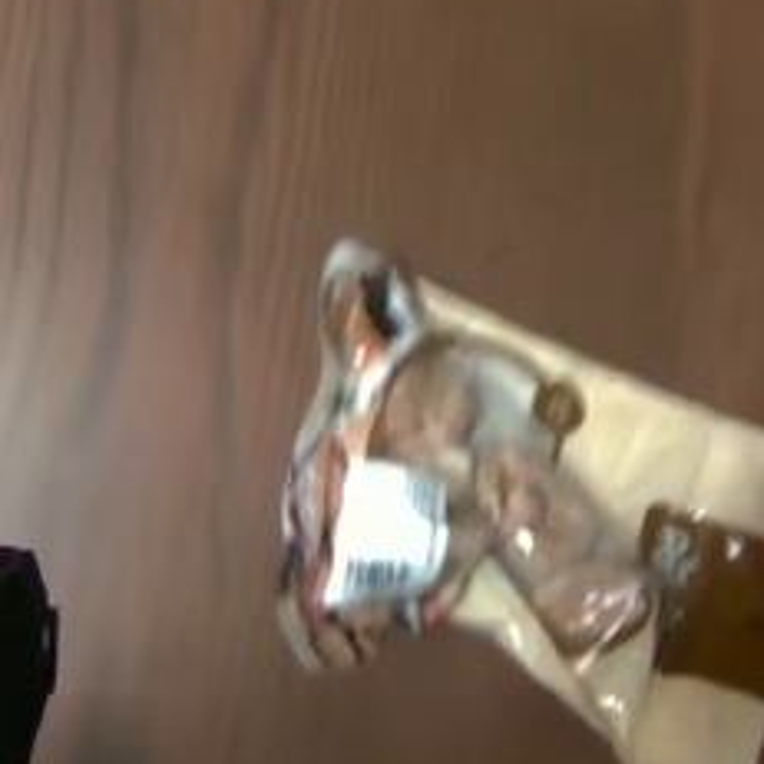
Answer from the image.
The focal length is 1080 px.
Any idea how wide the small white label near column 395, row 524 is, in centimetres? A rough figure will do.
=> 4 cm
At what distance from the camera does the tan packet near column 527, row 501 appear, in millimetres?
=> 410 mm
